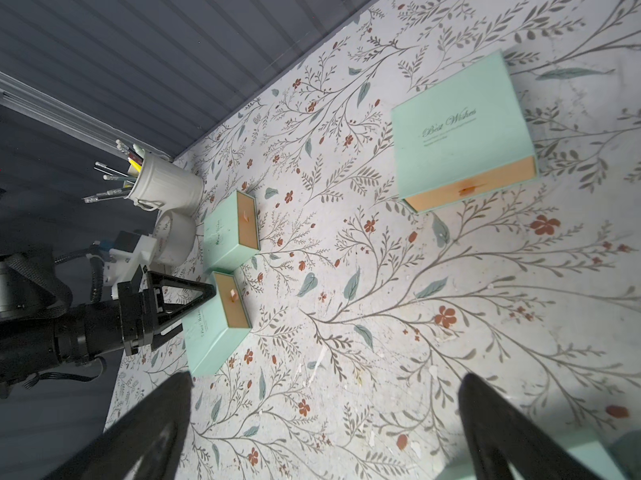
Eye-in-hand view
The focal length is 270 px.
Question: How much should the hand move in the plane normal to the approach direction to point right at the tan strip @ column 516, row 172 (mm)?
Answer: Right by 129 millimetres, up by 41 millimetres.

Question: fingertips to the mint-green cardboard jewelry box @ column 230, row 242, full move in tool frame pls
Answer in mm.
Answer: Left by 134 millimetres, down by 84 millimetres, forward by 261 millimetres.

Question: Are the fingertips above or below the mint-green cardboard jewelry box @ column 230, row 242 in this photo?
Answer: Below.

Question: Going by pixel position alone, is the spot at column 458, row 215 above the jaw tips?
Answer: Yes.

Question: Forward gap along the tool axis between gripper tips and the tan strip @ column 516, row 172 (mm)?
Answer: 122 millimetres.

